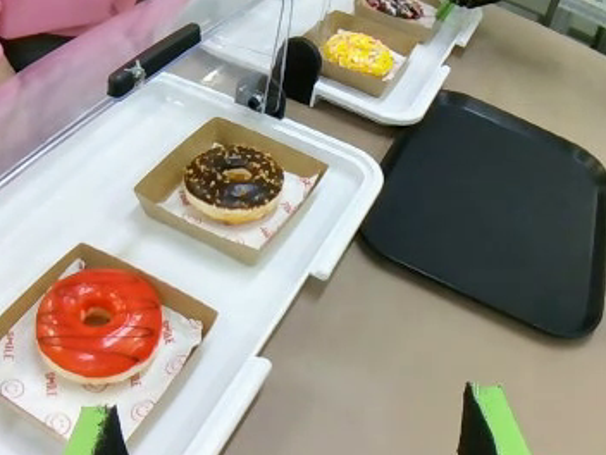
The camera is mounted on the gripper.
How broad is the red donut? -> 8.9 centimeters
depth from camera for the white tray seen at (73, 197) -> 55.6 centimeters
